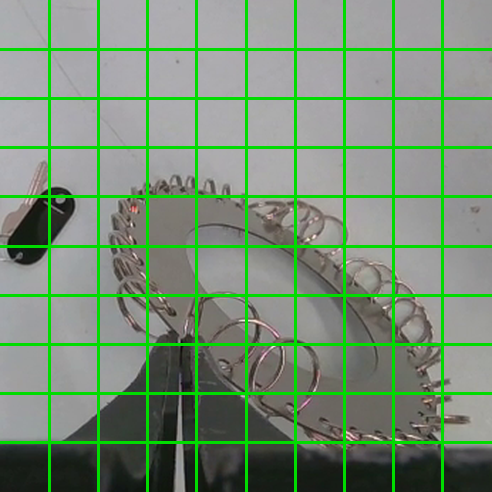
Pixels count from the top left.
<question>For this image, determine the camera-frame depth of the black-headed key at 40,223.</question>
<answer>~306mm</answer>
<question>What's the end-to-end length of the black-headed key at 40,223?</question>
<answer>~49mm</answer>
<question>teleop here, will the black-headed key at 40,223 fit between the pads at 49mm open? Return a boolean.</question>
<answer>True</answer>
